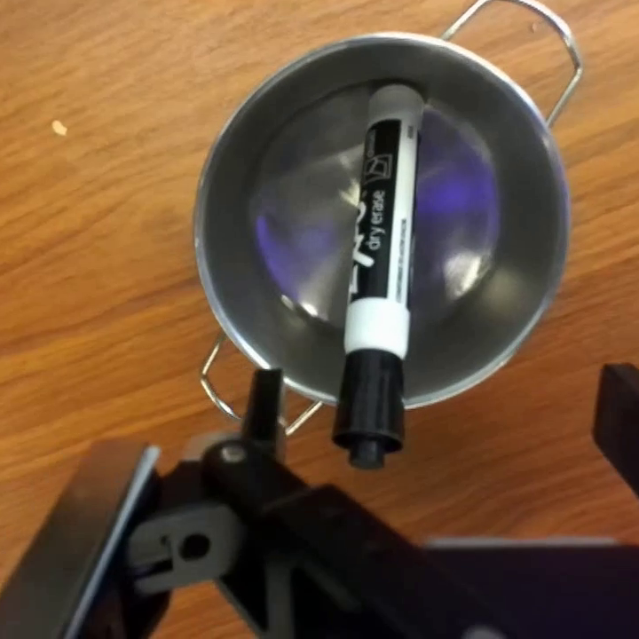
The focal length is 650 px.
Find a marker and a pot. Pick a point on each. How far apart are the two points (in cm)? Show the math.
Marker: pixel (385, 213), depth ≈ 20.0 cm
Pot: pixel (531, 223), depth ≈ 19.8 cm
Difference in the image plane ≈ 4.4 cm
Depth difference = 20.0 - 19.8 = 0.2 cm
Total distance = sqrt(difference in the image plane^2 + depth difference^2) = sqrt(4.4^2 + 0.2^2) = 4.4 cm
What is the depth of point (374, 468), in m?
0.18
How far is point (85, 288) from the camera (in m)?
0.25
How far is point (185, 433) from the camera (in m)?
0.26
